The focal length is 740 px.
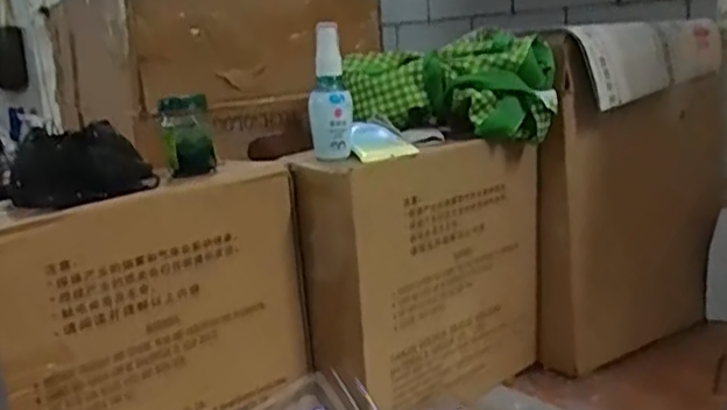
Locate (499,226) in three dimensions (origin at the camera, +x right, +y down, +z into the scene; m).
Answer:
(0.144, 0.023, 0.781)

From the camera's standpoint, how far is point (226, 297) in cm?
62.9

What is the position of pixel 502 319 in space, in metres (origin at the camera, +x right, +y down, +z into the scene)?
(0.152, 0.125, 0.805)

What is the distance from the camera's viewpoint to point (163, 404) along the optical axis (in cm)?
59.6

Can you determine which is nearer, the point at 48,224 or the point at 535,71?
the point at 48,224

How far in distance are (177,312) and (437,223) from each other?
0.839 ft

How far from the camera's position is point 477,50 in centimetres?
77.9

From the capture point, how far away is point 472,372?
796 mm

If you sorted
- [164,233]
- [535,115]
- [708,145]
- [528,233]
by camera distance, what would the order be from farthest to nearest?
1. [708,145]
2. [528,233]
3. [535,115]
4. [164,233]

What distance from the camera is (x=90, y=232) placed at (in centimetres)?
53.1

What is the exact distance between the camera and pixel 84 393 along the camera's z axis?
1.772ft

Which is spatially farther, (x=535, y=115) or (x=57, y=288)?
(x=535, y=115)

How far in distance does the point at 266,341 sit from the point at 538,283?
1.100 feet

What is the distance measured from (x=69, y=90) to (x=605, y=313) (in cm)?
79.0

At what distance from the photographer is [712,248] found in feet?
3.13

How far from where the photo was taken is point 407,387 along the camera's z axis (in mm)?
700

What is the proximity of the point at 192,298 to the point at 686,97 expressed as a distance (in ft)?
2.14

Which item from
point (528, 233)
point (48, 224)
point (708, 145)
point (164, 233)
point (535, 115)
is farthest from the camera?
point (708, 145)

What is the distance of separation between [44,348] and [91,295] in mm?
49

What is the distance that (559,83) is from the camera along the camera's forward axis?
0.78m

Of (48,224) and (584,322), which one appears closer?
(48,224)

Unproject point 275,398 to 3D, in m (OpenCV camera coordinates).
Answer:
(-0.079, 0.175, 0.663)

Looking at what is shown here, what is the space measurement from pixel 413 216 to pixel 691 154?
44.6 centimetres
